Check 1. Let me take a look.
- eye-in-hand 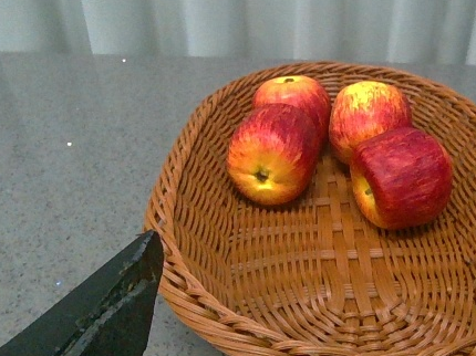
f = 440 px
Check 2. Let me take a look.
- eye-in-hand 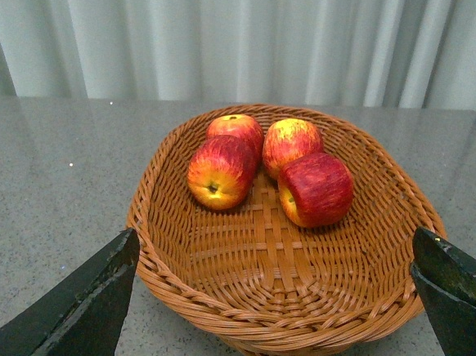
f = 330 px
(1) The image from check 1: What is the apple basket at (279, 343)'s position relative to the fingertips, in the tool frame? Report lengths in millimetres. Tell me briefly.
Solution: I'd say 17 mm to the left, 84 mm down and 33 mm forward.
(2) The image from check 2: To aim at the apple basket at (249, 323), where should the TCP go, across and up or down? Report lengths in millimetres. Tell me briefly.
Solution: Correction is 4 mm to the left and 86 mm down.
